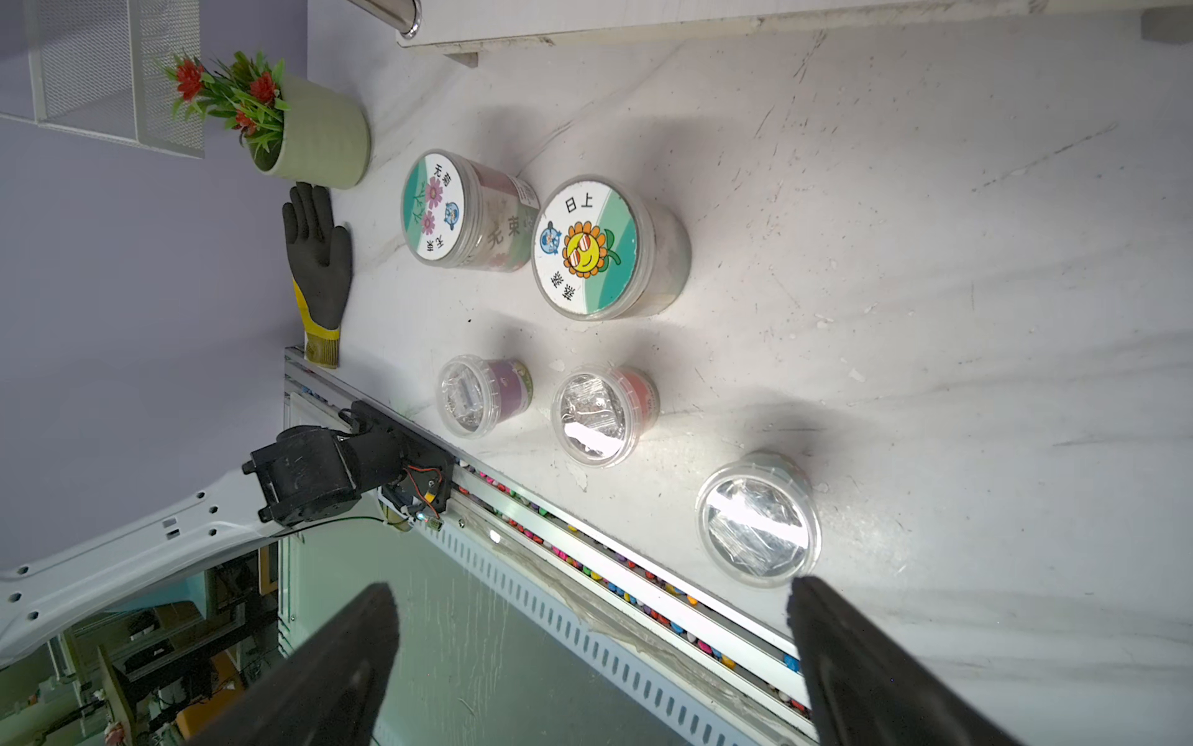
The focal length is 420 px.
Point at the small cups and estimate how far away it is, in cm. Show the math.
Position in the image: (591, 414)
Edges: (602, 367), (608, 466)
Apparent span = √((608 − 602)² + (466 − 367)²) = 99 px
Actual span ≈ 6.5 cm
Depth = focal length × actual span / apparent span = 420 × 6.5 / 99 = 27.6 cm
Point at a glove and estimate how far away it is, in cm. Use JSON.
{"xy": [319, 258], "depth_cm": 55.4}
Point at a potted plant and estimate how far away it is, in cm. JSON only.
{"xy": [303, 129], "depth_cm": 43.5}
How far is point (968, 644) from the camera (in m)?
0.25
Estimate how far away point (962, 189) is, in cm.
22.8
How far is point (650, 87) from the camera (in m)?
0.32
